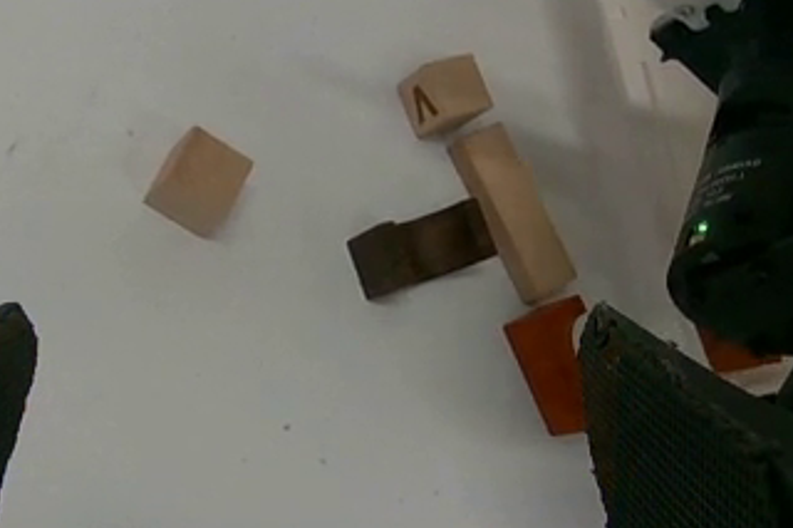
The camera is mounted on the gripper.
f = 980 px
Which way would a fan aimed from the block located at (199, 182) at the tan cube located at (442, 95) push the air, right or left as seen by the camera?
right
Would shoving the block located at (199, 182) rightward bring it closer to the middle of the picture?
yes
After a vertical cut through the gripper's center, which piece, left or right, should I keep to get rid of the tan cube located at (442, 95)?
left
